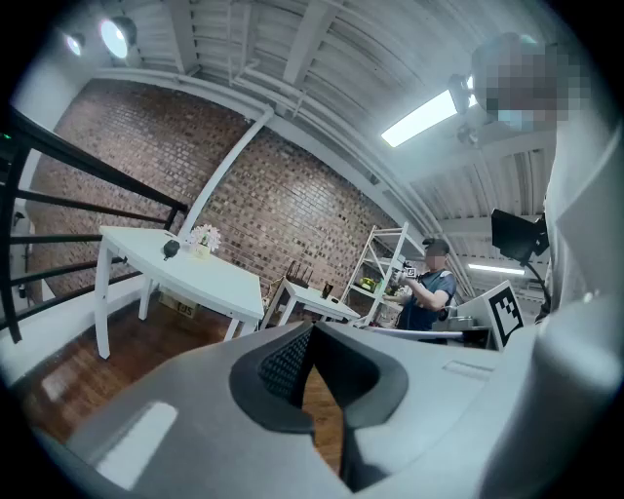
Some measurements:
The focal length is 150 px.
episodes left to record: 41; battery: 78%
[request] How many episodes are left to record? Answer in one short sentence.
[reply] There are 41 episodes left to record.
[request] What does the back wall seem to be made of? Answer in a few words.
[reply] Exposed brick
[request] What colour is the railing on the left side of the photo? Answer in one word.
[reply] Black
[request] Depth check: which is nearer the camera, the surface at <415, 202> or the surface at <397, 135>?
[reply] surface at <397, 135>
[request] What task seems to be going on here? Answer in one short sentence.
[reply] People seem to be handling camera-equipped grippers in a room set up with tables, though the exact task isn't clear.
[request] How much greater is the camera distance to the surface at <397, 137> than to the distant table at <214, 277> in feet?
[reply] 1.3
